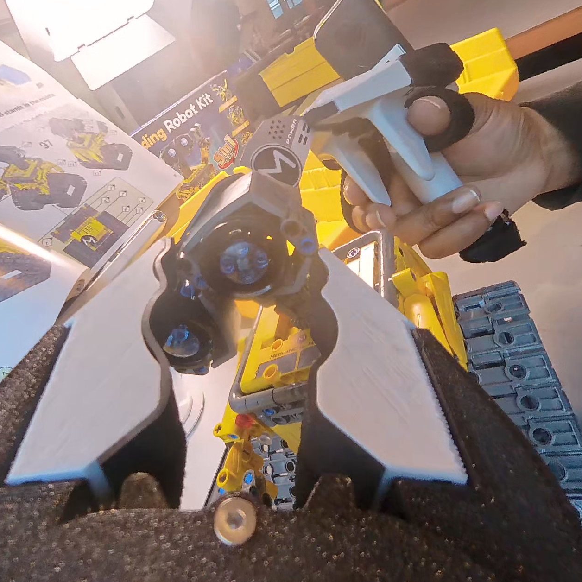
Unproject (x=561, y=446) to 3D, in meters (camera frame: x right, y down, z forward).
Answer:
(0.119, 0.069, 0.186)

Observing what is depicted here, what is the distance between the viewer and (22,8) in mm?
402

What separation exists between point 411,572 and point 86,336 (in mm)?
77

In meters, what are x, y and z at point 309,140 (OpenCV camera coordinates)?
(0.006, -0.064, 0.157)

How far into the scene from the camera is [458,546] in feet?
0.187

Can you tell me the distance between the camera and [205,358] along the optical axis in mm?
127

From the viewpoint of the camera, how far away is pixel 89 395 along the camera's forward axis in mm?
70

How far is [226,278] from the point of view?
122mm

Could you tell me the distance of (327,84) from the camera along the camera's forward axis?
0.947 metres

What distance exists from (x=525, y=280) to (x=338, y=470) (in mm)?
294

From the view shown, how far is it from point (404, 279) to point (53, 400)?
0.426 feet

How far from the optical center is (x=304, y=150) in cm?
15.3

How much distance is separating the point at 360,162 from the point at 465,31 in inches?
27.22

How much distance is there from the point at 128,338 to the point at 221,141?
0.649 metres

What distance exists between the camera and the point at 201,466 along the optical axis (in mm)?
300

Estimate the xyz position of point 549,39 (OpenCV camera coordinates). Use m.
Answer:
(0.342, -0.343, 0.549)

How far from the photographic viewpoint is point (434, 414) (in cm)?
7.7
